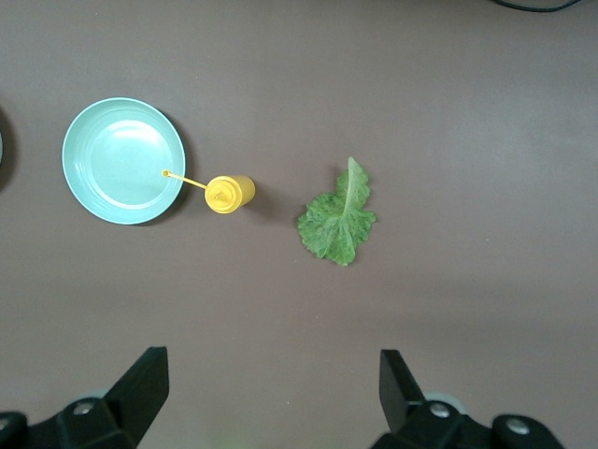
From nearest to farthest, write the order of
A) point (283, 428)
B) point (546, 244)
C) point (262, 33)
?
point (262, 33)
point (546, 244)
point (283, 428)

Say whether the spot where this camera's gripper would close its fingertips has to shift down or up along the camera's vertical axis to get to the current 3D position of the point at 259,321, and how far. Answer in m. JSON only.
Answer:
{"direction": "down", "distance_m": 0.106}

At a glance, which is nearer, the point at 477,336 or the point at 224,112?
the point at 224,112

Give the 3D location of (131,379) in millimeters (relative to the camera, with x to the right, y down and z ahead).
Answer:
(-58, 52, 122)

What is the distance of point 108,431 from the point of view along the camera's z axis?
9.6cm

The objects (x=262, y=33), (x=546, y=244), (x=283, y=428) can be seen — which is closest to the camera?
(x=262, y=33)

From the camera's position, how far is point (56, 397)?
2.164ft

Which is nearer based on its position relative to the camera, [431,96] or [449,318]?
[431,96]

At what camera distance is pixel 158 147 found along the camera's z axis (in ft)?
1.919

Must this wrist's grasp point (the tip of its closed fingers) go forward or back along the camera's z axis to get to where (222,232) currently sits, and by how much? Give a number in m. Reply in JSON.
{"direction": "forward", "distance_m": 0.445}

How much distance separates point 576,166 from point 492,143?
0.465 ft

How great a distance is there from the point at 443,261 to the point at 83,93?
25.77 inches

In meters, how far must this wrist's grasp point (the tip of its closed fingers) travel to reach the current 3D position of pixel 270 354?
0.505

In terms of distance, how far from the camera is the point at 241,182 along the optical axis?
1.638 feet

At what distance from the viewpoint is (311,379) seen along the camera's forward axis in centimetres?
64.3

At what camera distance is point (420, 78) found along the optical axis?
1.859 feet

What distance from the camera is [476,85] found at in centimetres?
56.6

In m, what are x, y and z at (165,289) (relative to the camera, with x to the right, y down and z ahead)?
(-0.235, 0.110, 0.626)

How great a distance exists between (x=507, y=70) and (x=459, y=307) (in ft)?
1.282

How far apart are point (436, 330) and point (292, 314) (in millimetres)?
251

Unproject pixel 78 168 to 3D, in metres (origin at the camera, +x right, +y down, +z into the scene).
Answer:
(-0.363, -0.093, 0.585)

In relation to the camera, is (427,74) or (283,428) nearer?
(427,74)

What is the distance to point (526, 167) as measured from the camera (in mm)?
582

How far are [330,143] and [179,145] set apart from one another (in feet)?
0.784

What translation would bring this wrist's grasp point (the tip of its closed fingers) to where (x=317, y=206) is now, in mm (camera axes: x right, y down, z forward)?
(37, -92, 430)

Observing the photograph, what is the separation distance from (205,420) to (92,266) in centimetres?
34.4

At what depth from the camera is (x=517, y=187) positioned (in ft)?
1.926
